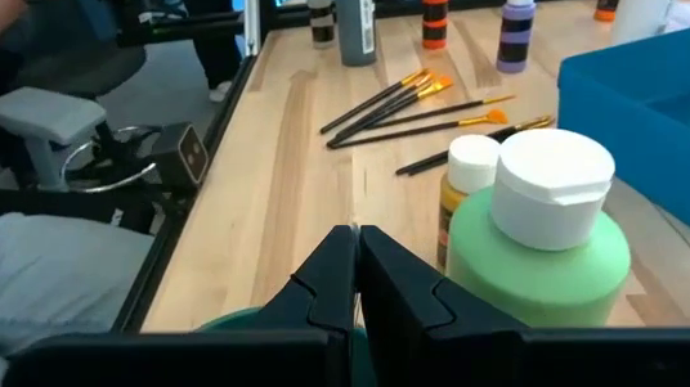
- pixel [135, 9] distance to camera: 69.4 centimeters
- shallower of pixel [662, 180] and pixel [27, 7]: Pixel [662, 180]
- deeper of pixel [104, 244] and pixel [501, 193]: Pixel [104, 244]
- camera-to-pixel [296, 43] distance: 64.9 centimeters
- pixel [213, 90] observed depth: 235.7 centimeters
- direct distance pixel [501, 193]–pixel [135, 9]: 77.5 centimeters
